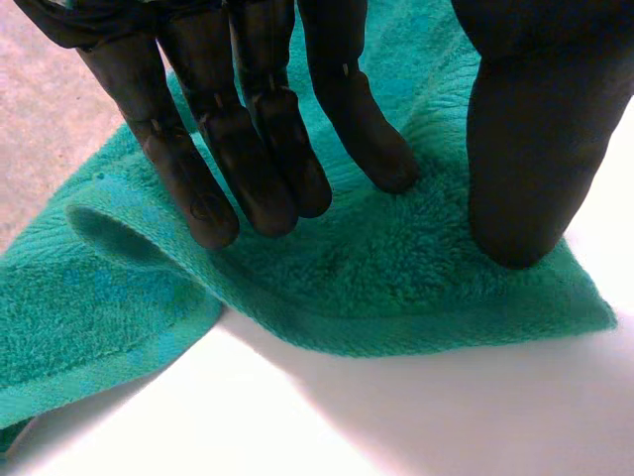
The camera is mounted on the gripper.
(1) Could you estimate how far the spot at pixel (63, 120) is from the camera, in inches? Leave out the unit.
Solution: 21.5
(2) Depth estimate for the spot at pixel (36, 196), please. Measure in inches. Leave out the unit.
Solution: 21.5
(3) Camera distance of the spot at pixel (58, 159), in inches? Leave out the unit.
Solution: 21.8
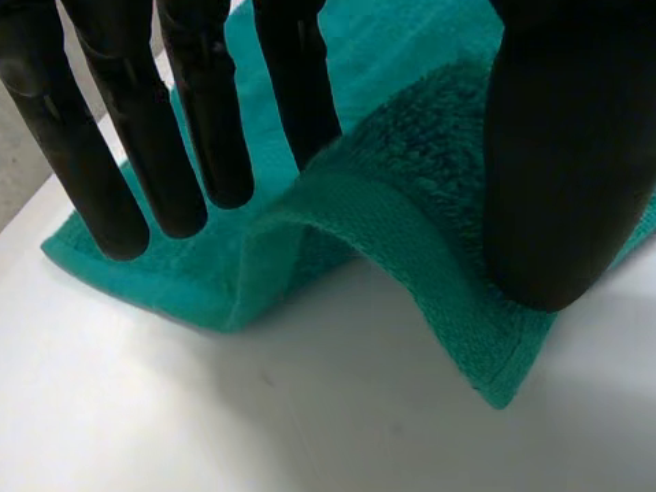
(4) Could you estimate how far the spot at pixel (570, 336) is from the camera, in inches? Leave out the unit.
Solution: 5.3
(5) Depth estimate for the spot at pixel (332, 418), please. Measure in inches. Leave out the unit.
Solution: 5.7
(6) Camera distance of the spot at pixel (110, 399), in inches? Leave out the unit.
Solution: 7.9
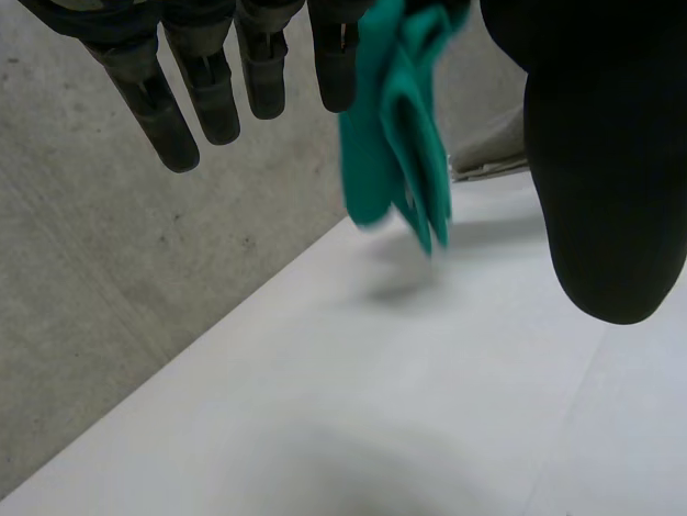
(7) Could you estimate how far the grey cloth @ (496, 152) is from the camera, in inches? Leave out the unit.
Solution: 23.9
(8) Depth estimate for the spot at pixel (305, 182), please. Measure in inches. Leave out the unit.
Solution: 31.4
(9) Camera distance of the spot at pixel (314, 442), in inches? Leave out the unit.
Solution: 12.9
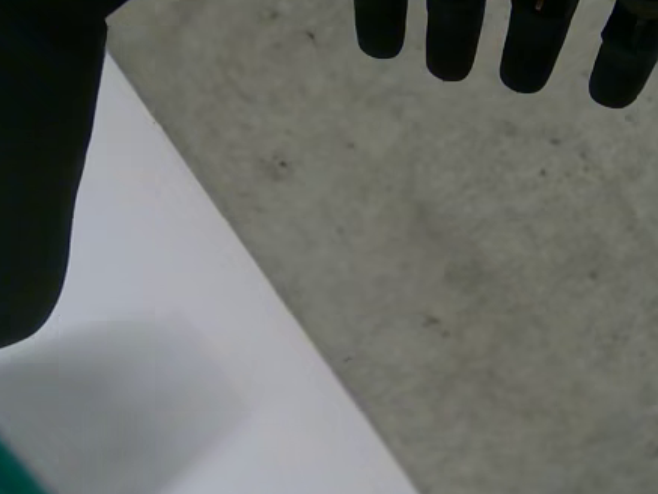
(10) Could you estimate how far the spot at pixel (50, 362) is from the camera, in inches? Leave out the unit.
Solution: 10.8
(11) Depth estimate for the spot at pixel (366, 92), please. Measure in inches. Leave out the unit.
Solution: 21.3
(12) Camera distance of the spot at pixel (350, 461), in inches? Leave out the unit.
Solution: 18.7
